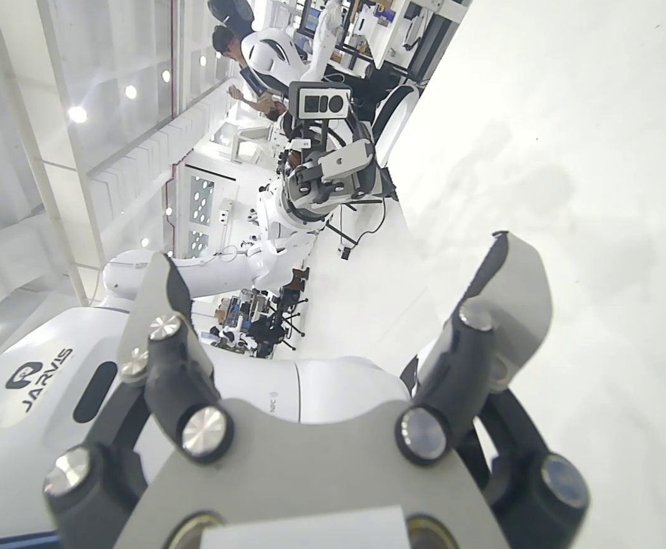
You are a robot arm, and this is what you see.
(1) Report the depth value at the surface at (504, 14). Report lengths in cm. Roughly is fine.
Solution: around 33 cm
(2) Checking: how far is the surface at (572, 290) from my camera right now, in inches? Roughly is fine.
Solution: around 8 in
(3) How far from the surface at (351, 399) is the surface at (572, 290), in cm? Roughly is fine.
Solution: around 35 cm
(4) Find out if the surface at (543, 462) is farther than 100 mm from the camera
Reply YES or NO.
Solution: NO
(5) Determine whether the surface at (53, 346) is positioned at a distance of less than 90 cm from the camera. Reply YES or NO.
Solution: YES
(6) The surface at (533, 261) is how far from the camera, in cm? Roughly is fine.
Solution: around 9 cm
